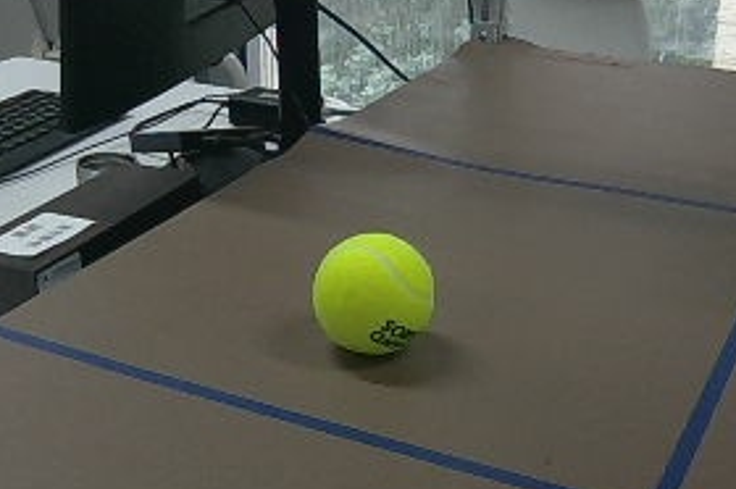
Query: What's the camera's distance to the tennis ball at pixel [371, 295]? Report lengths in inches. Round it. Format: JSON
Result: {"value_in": 26}
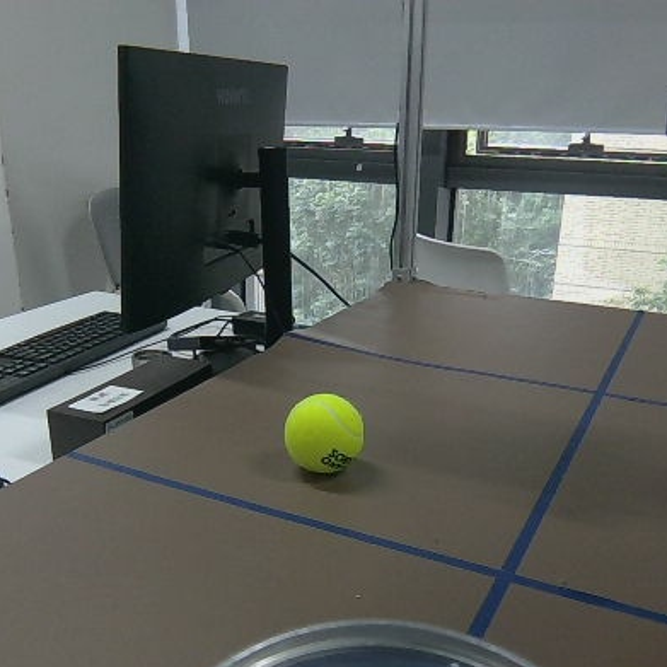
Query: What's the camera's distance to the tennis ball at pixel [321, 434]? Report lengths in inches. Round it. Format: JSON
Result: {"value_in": 26}
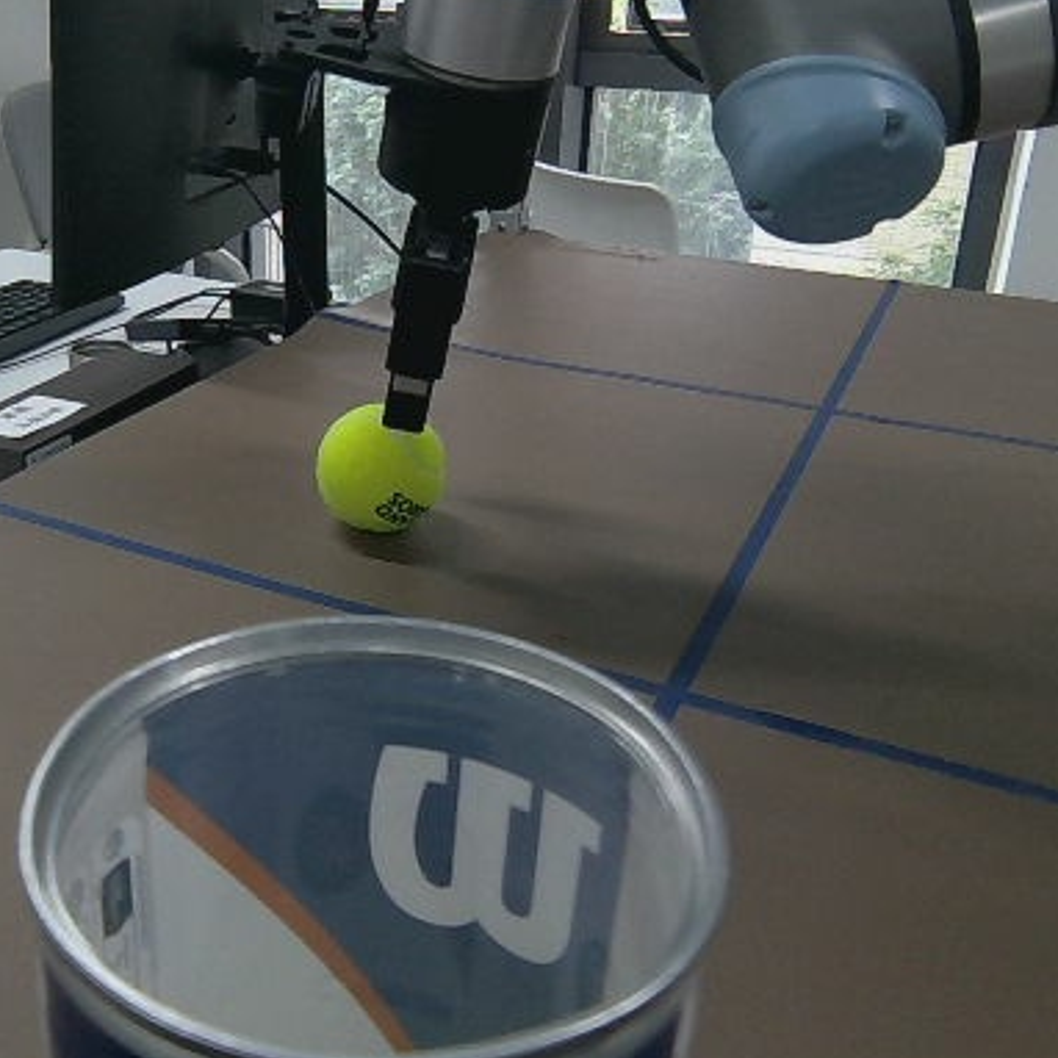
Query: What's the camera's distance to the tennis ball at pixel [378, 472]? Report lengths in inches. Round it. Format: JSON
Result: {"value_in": 26}
